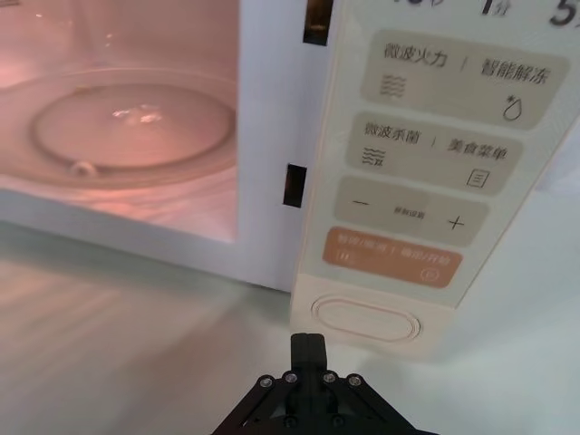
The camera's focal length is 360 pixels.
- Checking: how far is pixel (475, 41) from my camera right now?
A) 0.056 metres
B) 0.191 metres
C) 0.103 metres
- C
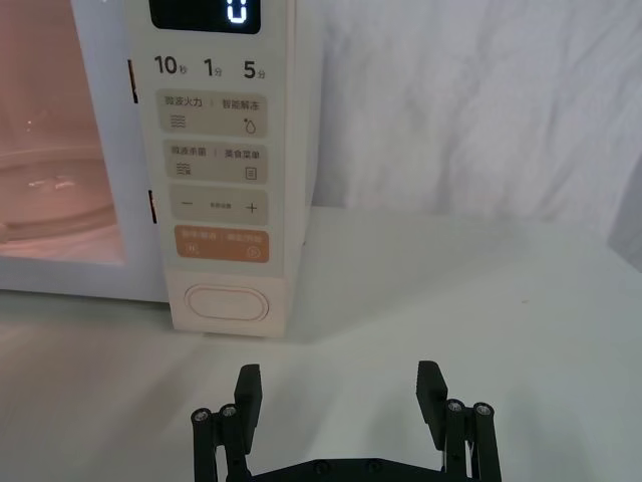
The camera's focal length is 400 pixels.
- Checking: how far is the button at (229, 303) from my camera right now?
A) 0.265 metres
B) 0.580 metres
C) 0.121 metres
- A
